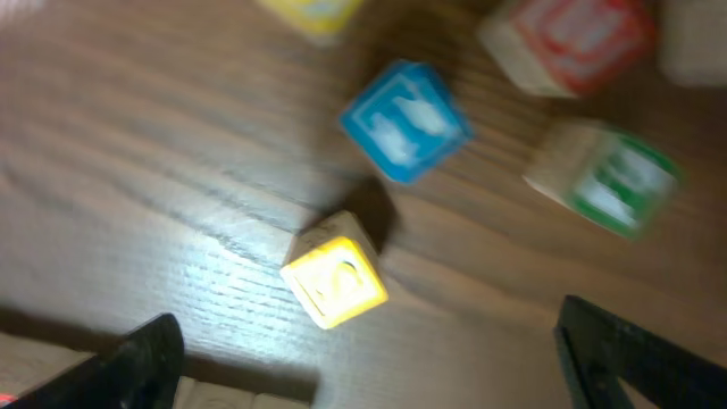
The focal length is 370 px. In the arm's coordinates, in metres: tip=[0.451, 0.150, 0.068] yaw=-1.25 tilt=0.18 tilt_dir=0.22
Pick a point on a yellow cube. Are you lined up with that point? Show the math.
Yellow cube: pixel (335, 282)
Spot straight below the gripper: (358, 270)
Gap right in the image ≈ -0.008 m
Gap up in the image ≈ -0.005 m
Image right, in the arm's axes = (cos(yaw), sin(yaw)) = (cos(-1.25), sin(-1.25)) = (0.315, -0.949)
Image up, in the arm's axes = (-sin(yaw), cos(yaw)) = (0.949, 0.315)
Move = gap right · image right + gap up · image up = -0.008 · (0.315, -0.949) + (-0.005) · (0.949, 0.315) = (-0.007, 0.006) m
Target = tip + move = (0.451, 0.150) + (-0.007, 0.006) = (0.444, 0.156) m
Distance to move = √((-0.007)² + 0.006²) = 0.009 m
Lined up (within 0.02 m)? 0.009 < 0.02, so yes
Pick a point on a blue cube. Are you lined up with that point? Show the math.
Blue cube: pixel (406, 118)
Spot straight below the gripper: (358, 270)
Gap right in the image ≈ 0.016 m
Gap up in the image ≈ 0.054 m
Image right, in the arm's axes = (cos(yaw), sin(yaw)) = (cos(-1.25), sin(-1.25)) = (0.315, -0.949)
Image up, in the arm's axes = (-sin(yaw), cos(yaw)) = (0.949, 0.315)
Move = gap right · image right + gap up · image up = 0.016 · (0.315, -0.949) + 0.054 · (0.949, 0.315) = (0.056, 0.002) m
Target = tip + move = (0.451, 0.150) + (0.056, 0.002) = (0.507, 0.152) m
Distance to move = √(0.056² + 0.002²) = 0.056 m
Lined up (within 0.02 m)? 0.056 ≥ 0.02, so no
